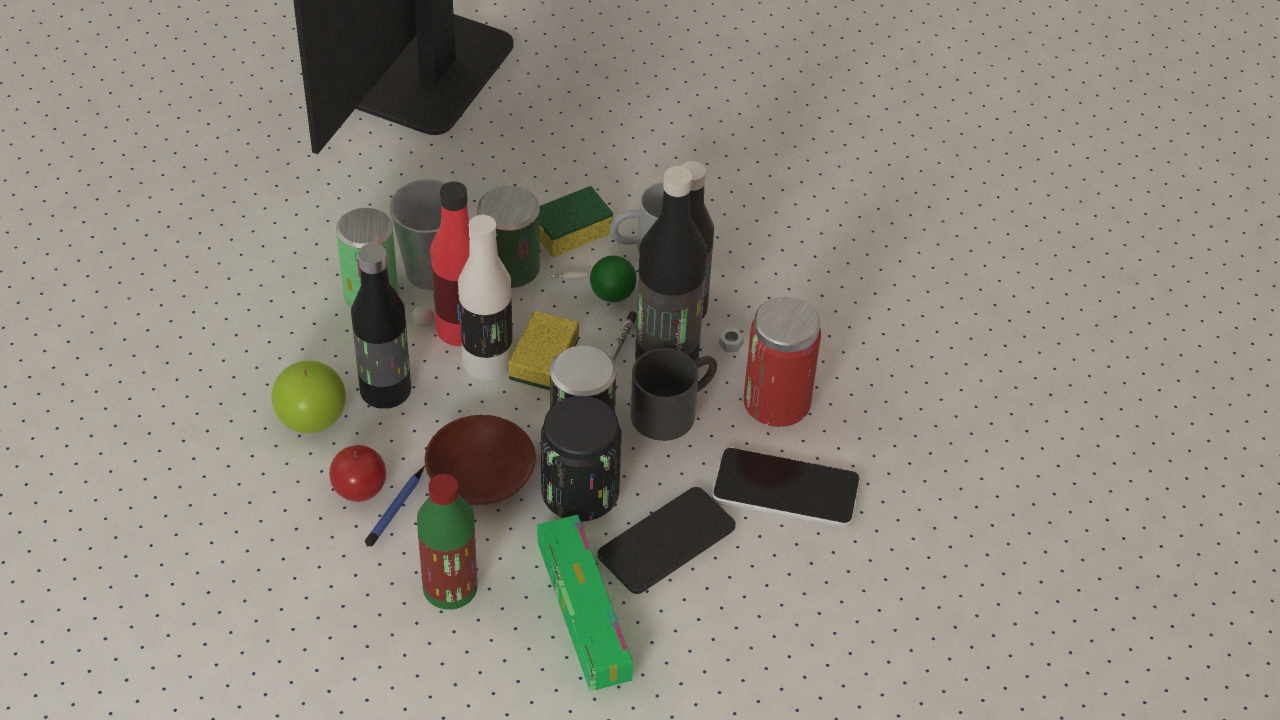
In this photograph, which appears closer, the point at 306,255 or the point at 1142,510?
the point at 1142,510

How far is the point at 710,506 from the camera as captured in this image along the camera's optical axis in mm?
2334

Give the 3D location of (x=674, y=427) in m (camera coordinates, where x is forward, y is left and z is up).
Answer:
(2.388, -0.039, -0.077)

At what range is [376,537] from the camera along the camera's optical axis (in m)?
2.293

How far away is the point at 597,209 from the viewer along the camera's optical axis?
2.588 meters

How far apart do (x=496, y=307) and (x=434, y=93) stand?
1.646 feet

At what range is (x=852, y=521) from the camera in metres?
2.329

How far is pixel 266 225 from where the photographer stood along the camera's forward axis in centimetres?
260.5

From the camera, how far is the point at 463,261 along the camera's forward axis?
7.805 ft

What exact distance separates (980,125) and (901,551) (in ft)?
2.319

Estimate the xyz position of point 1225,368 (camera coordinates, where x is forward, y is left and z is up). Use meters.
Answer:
(2.499, -0.700, -0.010)

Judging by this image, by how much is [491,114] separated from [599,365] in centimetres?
55.2

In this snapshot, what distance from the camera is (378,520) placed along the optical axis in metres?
2.318

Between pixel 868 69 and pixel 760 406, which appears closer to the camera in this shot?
pixel 760 406

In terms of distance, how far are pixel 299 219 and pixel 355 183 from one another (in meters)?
0.092

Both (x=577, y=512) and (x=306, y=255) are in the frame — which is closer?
(x=577, y=512)

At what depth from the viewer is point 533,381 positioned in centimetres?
244.2
